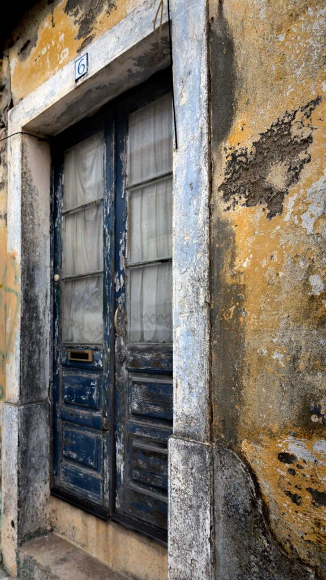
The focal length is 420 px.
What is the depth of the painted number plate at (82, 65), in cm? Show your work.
Edge pixels: (87, 53), (75, 82)
Real size ≈ 19.2 cm
Size in pixels = √((87 - 75)² + (82 - 53)²) = 31 px
Distance = focal length × real size / size in pixels = 420 × 19.2 / 31 = 260.1 cm
